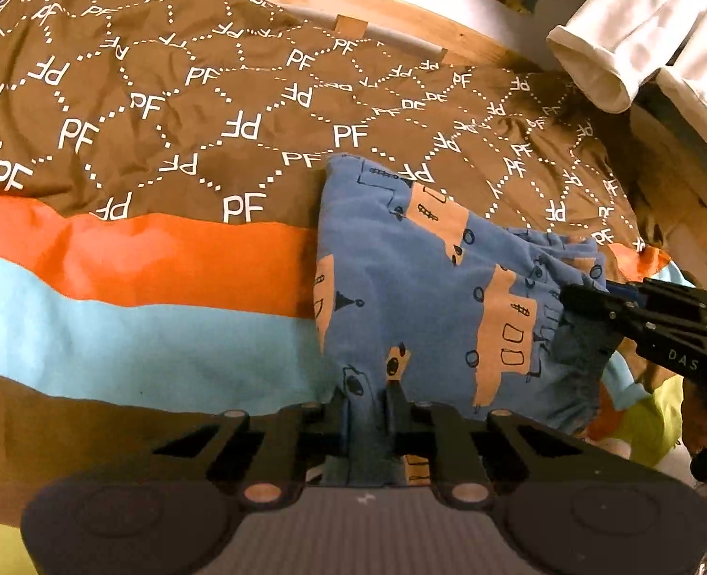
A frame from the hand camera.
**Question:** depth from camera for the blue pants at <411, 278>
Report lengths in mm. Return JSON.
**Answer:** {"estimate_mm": 187}

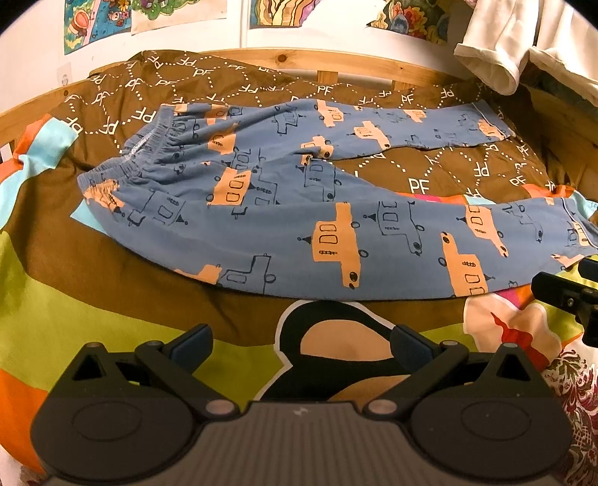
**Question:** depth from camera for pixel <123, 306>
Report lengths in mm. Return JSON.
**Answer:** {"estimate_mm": 176}

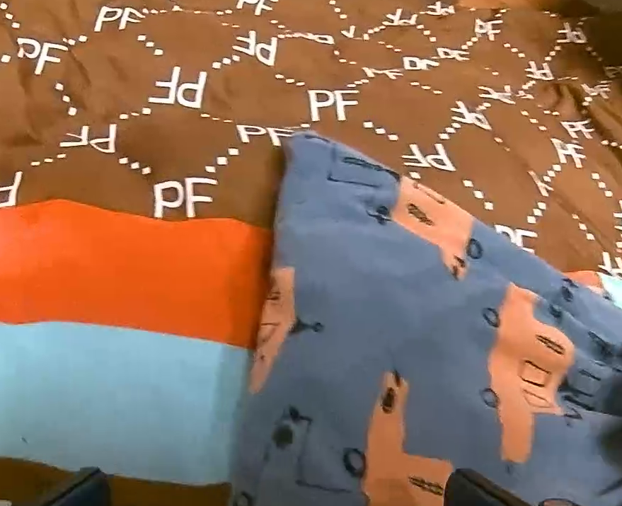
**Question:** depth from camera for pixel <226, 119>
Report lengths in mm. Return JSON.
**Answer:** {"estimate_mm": 324}

